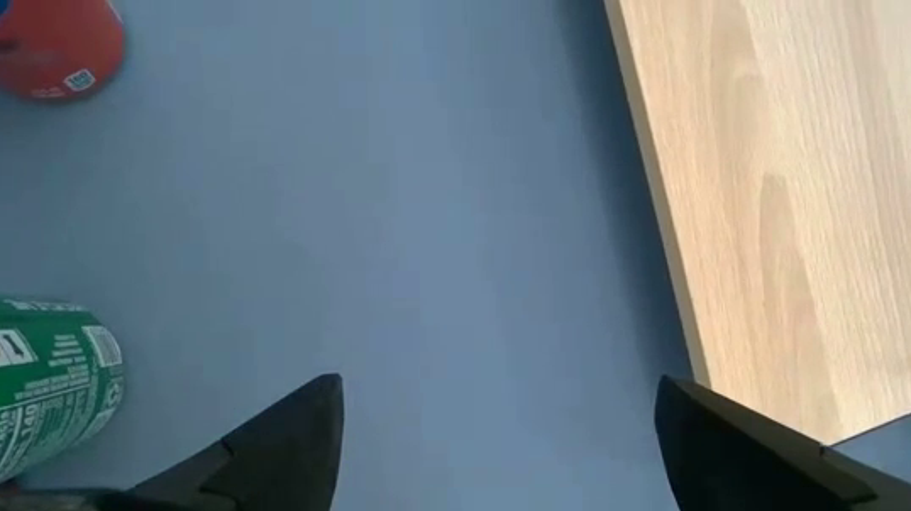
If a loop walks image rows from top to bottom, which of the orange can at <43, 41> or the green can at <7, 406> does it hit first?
the orange can
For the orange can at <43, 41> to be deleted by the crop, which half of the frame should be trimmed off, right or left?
left
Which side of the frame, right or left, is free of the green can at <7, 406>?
right
